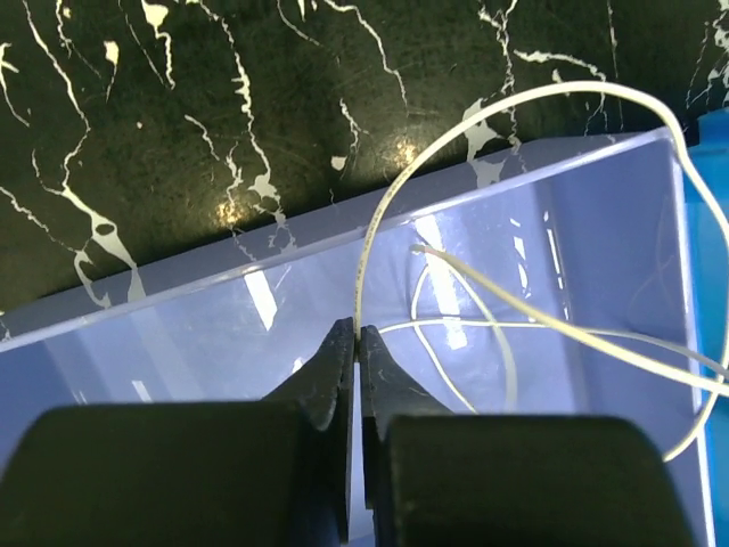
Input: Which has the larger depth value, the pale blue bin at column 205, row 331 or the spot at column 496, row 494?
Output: the pale blue bin at column 205, row 331
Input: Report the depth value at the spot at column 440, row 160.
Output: 175 millimetres
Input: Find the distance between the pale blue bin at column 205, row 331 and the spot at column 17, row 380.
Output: 68 millimetres
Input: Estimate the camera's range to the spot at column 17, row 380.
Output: 163 millimetres
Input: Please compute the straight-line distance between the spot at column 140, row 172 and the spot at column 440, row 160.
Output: 117 millimetres
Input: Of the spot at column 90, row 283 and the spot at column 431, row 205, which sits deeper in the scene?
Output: the spot at column 90, row 283
